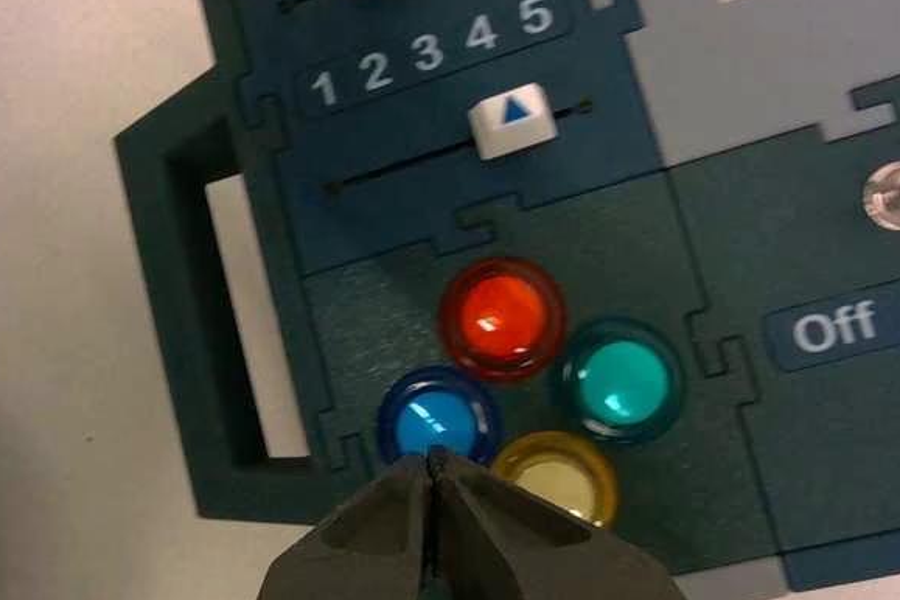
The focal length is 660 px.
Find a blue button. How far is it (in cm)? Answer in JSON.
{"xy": [436, 420], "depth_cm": 16.5}
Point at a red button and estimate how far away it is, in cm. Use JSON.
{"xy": [504, 317], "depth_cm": 16.2}
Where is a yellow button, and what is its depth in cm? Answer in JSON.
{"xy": [558, 477], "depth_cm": 16.0}
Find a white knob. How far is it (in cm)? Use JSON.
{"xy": [513, 118], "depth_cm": 15.9}
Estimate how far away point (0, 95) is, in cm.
30.2
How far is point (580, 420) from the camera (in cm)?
16.2
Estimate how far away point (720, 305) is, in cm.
16.1
